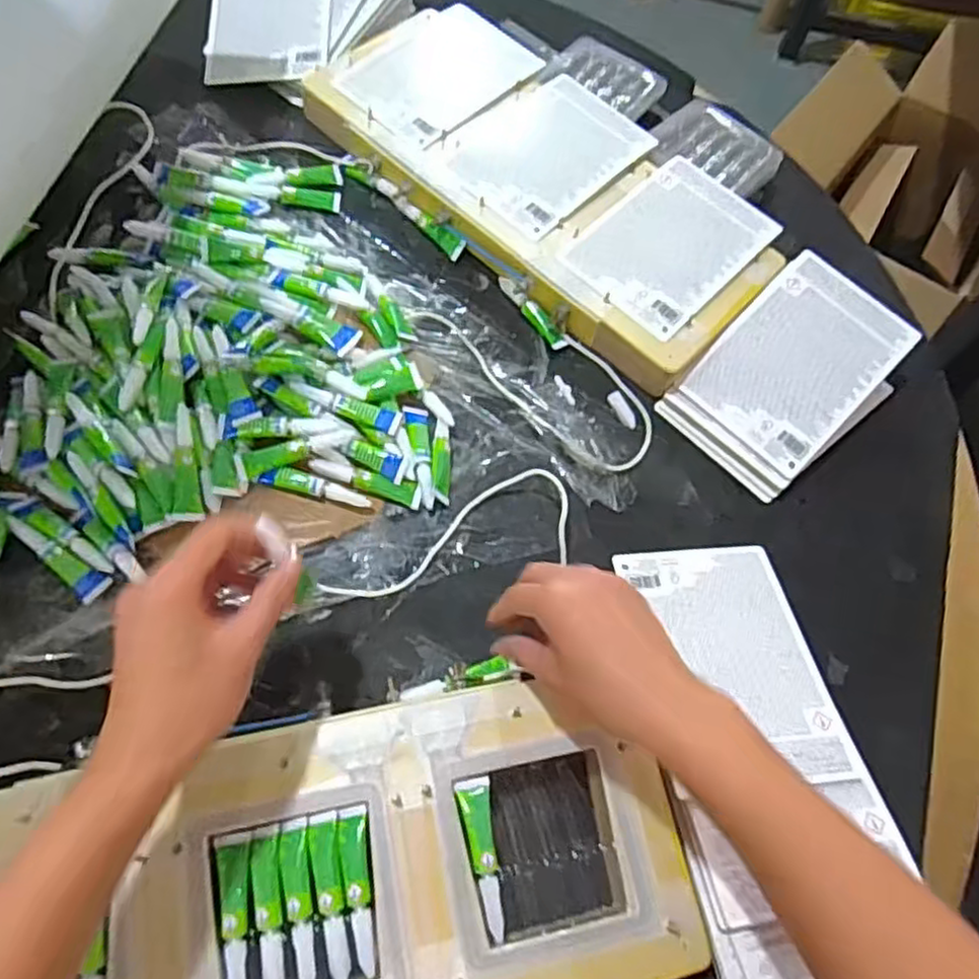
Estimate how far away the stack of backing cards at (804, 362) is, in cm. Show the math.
Edges: (869, 295), (714, 462)
True size ≈ 18.1 cm
Size in the image = √((869 − 714)² + (462 − 295)²) = 228 px
Focal length ≈ 720 px
Distance = focal length × true size / size in the image = 720 × 18.1 / 228 = 57.2 cm
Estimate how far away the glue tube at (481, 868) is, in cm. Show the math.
Edges: (473, 777), (491, 943)
True size ≈ 9.4 cm
Size in the image = √((491 − 473)² + (943 − 777)²) = 167 px
Distance = focal length × true size / size in the image = 720 × 9.4 / 167 = 40.5 cm
